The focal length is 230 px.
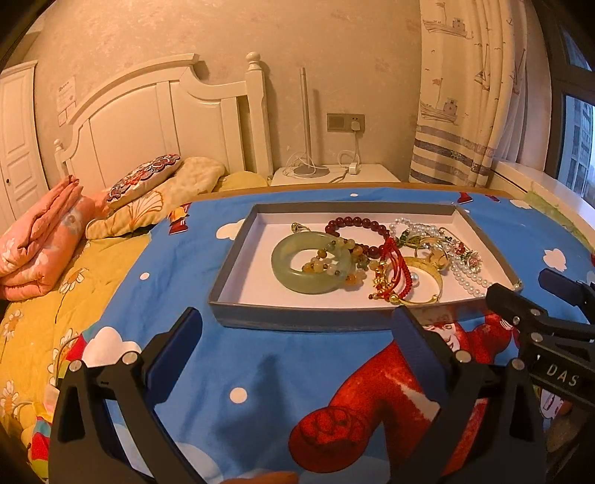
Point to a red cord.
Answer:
(400,266)

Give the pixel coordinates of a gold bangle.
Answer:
(427, 267)

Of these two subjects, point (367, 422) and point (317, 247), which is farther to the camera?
point (317, 247)

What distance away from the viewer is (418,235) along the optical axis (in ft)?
0.831

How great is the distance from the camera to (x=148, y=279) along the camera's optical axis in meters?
0.221

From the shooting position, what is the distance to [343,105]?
880 mm

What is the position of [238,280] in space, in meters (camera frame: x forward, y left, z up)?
(0.219, 0.057, -0.034)

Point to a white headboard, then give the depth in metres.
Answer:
(156, 123), 0.858 metres

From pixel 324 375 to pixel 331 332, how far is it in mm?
38

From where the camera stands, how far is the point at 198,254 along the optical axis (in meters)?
0.265

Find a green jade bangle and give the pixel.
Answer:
(293, 277)

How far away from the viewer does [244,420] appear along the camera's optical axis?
4.56 inches

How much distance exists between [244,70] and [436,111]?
2.657 feet

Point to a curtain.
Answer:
(461,112)

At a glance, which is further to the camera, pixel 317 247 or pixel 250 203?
pixel 250 203

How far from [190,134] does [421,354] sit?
3.762ft

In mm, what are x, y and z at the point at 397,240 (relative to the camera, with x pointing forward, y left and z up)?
(254, -120, 6)

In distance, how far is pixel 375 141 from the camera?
96.7 centimetres

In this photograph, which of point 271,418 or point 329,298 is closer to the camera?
point 271,418

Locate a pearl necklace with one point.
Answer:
[465,272]

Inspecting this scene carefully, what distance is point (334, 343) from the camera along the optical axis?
0.165 m

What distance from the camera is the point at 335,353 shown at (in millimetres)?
157

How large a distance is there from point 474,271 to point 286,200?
0.934ft
